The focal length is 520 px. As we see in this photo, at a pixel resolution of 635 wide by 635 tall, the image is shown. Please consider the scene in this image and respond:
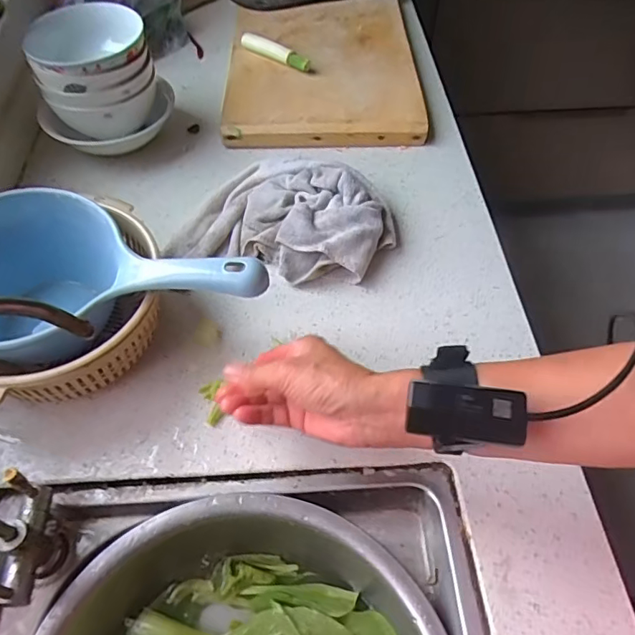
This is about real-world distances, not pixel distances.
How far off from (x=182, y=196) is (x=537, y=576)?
1.781 ft

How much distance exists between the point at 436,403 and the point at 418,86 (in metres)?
0.59

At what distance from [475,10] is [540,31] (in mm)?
164

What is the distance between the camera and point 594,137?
4.725 feet

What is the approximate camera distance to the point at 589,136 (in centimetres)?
143.7

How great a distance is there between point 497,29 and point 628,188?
78.1cm

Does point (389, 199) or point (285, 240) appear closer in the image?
point (285, 240)

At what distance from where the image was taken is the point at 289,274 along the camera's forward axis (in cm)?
55.7

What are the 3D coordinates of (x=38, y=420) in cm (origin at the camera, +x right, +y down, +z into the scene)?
(-25.5, 9.4, 47.3)

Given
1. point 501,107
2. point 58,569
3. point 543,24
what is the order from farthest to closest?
point 501,107
point 543,24
point 58,569

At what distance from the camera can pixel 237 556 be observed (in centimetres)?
47.5

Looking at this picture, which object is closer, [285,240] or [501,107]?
[285,240]

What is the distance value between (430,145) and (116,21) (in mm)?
416

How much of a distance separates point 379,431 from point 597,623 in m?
0.22

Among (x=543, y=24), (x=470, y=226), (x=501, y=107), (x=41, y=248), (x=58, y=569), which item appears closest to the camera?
(x=58, y=569)

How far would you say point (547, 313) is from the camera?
1622 mm

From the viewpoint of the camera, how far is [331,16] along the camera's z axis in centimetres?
84.0

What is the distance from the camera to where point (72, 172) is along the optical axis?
2.108ft

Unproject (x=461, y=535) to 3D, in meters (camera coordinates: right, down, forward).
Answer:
(0.117, 0.177, 0.423)

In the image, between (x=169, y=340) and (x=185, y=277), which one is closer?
(x=185, y=277)

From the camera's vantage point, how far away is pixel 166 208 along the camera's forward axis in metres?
0.63

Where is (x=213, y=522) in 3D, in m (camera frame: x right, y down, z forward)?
(-0.089, 0.174, 0.441)

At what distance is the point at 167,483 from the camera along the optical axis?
448mm
